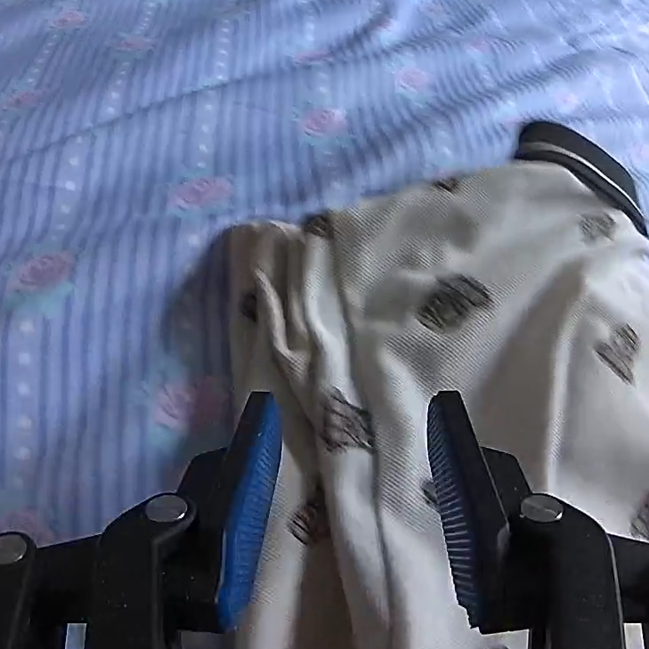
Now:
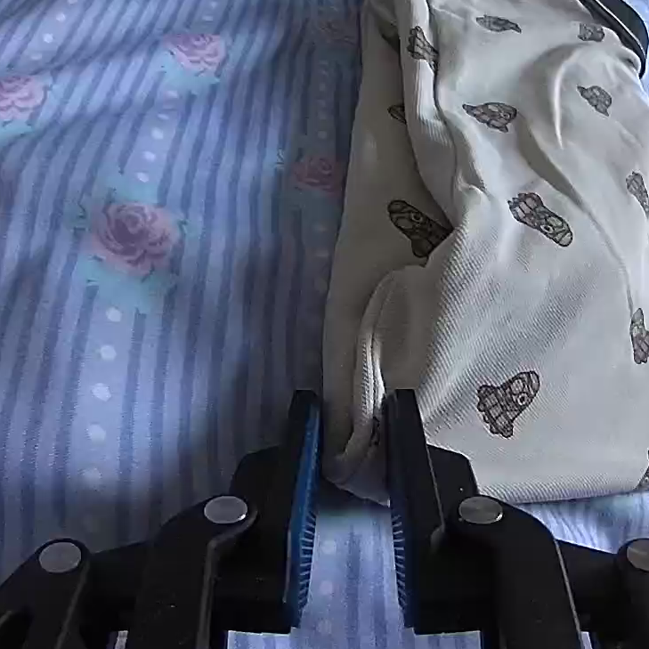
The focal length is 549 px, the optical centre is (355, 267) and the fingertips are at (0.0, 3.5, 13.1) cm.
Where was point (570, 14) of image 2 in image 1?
[564, 206]
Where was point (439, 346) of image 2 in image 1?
out of view
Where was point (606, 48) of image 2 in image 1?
[620, 247]
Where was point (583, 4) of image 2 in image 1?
[580, 181]
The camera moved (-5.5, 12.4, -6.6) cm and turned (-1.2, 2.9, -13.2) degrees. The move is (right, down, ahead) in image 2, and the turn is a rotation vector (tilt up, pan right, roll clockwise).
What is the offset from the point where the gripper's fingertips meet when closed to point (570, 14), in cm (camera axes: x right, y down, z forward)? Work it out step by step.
Same point in image 1: (564, 206)
Lens distortion: too large to triangulate
Depth by eye: about 23.9 cm
Right of the camera: about 10.8 cm
Down from the camera: about -12.7 cm
From the fingertips = (right, down, depth) - fingertips = (10.8, -12.7, 23.9) - (0.0, 3.5, 13.1) = (10.8, -16.2, 10.8) cm
Between the fingers? no
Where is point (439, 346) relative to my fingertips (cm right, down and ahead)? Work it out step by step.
Same point in image 1: out of view, so can't triangulate
Depth by eye: about 12.6 cm
Right of the camera = (x - centre x) * depth / focal length = (439 - 355) * 12.6 / 549 = 1.9 cm
Down from the camera = (y - centre y) * depth / focal length = (346 - 267) * 12.6 / 549 = 1.8 cm
From the fingertips = (right, down, depth) - fingertips = (1.9, 1.8, 12.6) - (0.0, 3.5, 13.1) = (1.9, -1.7, -0.5) cm
Between the fingers? maybe
